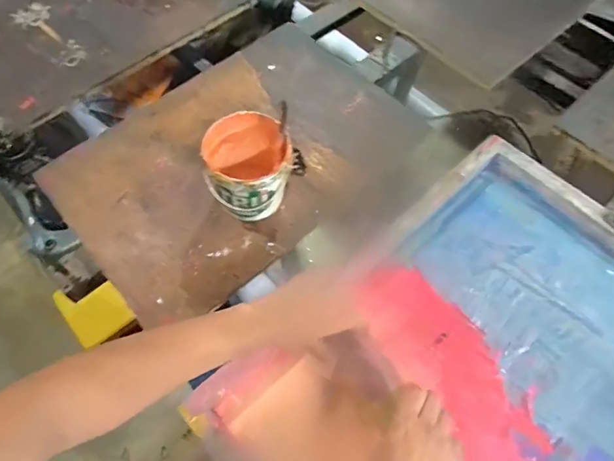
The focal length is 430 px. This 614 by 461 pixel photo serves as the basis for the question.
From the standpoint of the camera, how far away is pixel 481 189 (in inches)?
29.37

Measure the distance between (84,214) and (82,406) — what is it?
0.445m

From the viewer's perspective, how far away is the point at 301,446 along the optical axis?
0.551m

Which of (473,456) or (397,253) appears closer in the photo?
(473,456)

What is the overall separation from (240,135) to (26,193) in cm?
133.3

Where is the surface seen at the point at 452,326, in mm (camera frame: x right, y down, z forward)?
(203, 135, 628)

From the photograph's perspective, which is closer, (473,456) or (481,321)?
(473,456)

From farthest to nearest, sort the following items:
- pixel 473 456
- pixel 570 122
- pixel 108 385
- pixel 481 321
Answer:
1. pixel 570 122
2. pixel 481 321
3. pixel 473 456
4. pixel 108 385

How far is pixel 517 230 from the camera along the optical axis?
0.714 m

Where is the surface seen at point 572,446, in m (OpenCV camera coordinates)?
(0.332, 0.272, 0.577)

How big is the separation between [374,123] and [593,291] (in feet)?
1.526

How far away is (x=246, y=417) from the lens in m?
0.560

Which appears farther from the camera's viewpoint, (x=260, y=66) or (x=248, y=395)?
(x=260, y=66)

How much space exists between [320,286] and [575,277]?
38.1 centimetres

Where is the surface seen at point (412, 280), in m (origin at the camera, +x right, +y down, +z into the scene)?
(0.158, 0.076, 0.671)

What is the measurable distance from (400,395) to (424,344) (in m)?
0.157

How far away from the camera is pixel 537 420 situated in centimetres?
58.3

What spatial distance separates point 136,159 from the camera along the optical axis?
72.7cm

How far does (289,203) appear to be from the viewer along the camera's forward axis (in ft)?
2.350

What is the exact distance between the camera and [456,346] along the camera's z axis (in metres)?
0.614

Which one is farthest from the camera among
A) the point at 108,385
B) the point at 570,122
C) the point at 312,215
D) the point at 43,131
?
the point at 43,131

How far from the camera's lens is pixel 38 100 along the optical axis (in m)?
0.871

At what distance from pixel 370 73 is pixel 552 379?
0.635 m
